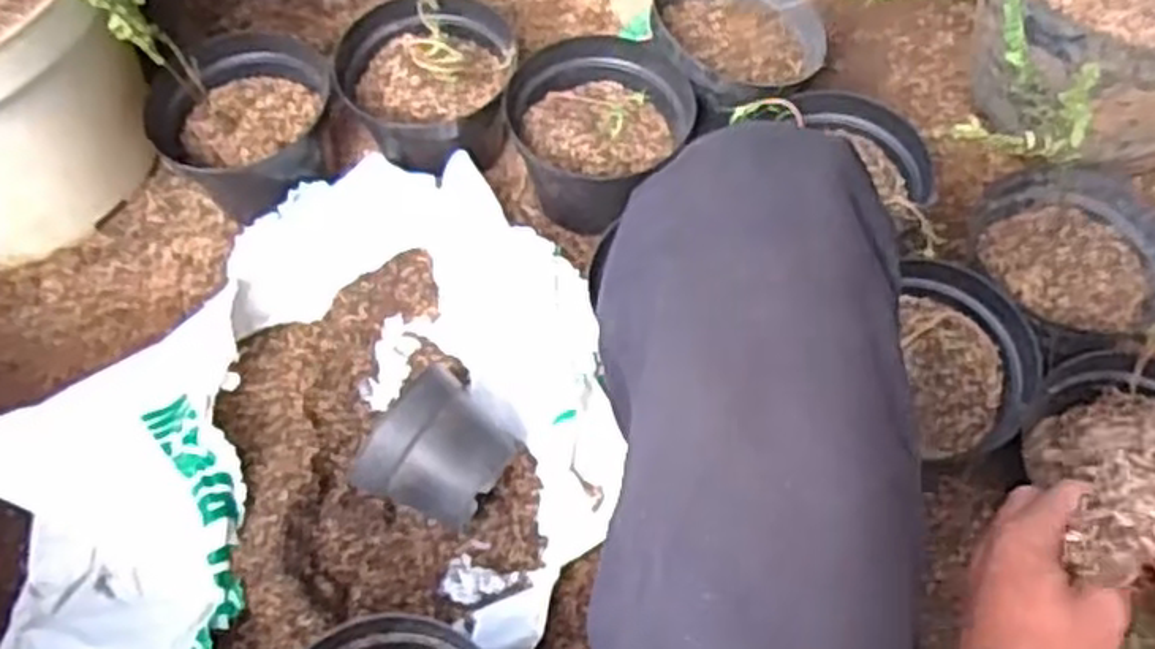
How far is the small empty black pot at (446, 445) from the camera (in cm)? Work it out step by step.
Opposite edges: (443, 365), (356, 488)
True size ~ 12.4 cm
Size in the image = sqrt((443 - 356)**2 + (488 - 365)**2) = 151 px
Focal length ~ 1030 px
Depth = focal length * true size / size in the image = 1030 * 12.4 / 151 = 84.6 cm
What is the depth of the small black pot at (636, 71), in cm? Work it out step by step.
Opposite edges: (598, 36), (598, 234)
True size ~ 19.5 cm
Size in the image = 234 - 36 = 198 px
Depth = focal length * true size / size in the image = 1030 * 19.5 / 198 = 101.4 cm
